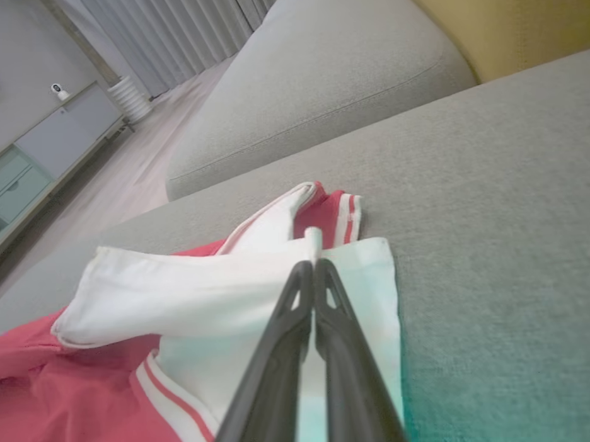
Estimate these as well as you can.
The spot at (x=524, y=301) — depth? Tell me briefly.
Around 117 millimeters.
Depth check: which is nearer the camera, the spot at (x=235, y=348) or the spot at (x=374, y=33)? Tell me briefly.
The spot at (x=235, y=348), by the look of it.
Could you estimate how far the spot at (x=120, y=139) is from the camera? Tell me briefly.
Roughly 3029 millimeters from the viewpoint.
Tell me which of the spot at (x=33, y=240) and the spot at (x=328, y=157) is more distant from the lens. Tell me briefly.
Looks like the spot at (x=33, y=240).
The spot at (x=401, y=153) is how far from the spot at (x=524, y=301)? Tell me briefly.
Around 139 millimeters, point to point.
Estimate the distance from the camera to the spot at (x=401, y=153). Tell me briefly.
Somewhere near 228 millimeters.
